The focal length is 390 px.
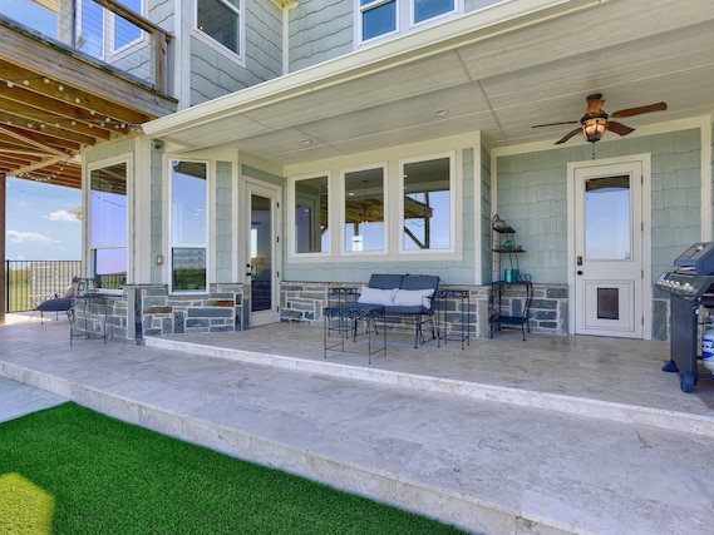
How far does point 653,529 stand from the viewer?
1.54 meters

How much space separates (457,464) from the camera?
2.05 metres

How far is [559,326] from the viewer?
5260 millimetres

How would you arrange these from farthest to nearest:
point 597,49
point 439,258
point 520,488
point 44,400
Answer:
point 439,258 → point 44,400 → point 597,49 → point 520,488

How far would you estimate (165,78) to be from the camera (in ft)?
17.3

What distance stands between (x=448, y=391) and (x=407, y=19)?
5167mm

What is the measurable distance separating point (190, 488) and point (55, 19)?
9508 mm

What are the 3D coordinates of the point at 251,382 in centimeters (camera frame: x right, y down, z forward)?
(-96, 105, 355)

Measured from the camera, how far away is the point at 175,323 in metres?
5.50

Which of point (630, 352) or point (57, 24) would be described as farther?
point (57, 24)

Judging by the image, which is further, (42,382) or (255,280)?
(255,280)

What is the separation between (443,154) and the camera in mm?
5201

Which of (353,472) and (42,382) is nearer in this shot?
(353,472)

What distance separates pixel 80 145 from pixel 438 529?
717 centimetres

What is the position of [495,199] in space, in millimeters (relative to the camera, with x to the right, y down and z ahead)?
(2017, -992, 5650)

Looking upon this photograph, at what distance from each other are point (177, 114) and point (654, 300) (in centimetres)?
624

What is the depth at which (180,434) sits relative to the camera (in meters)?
2.78

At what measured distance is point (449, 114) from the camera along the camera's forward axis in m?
4.41

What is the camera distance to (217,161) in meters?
5.71

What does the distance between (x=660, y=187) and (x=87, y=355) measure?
727 centimetres

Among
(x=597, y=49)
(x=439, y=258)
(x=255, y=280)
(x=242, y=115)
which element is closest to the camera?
(x=597, y=49)

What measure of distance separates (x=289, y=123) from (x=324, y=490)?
12.9 feet

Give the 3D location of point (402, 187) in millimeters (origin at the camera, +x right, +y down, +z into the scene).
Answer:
(652, -1160, 5582)
